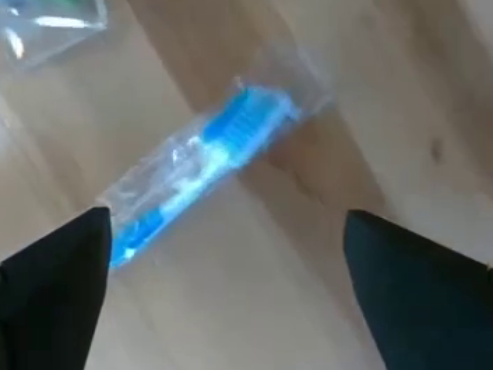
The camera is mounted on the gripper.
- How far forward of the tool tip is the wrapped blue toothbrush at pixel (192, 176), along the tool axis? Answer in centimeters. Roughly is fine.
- 6 cm
